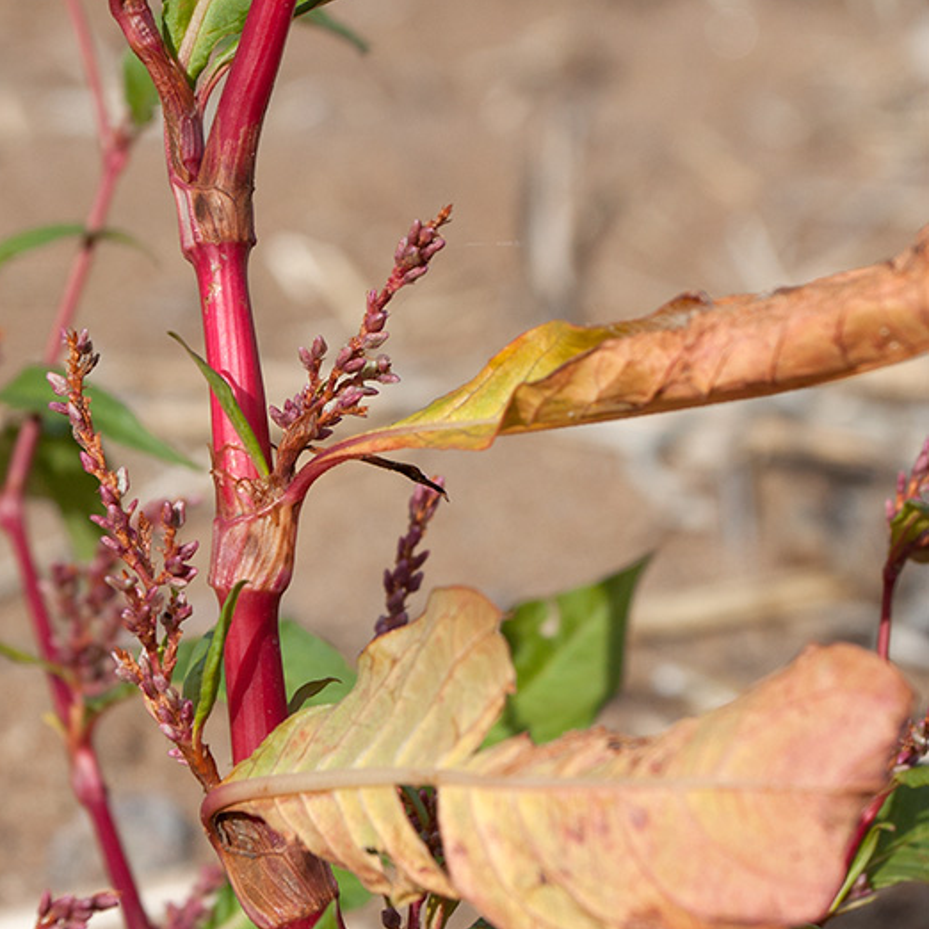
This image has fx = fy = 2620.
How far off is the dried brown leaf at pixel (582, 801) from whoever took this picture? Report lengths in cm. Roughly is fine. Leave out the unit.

36

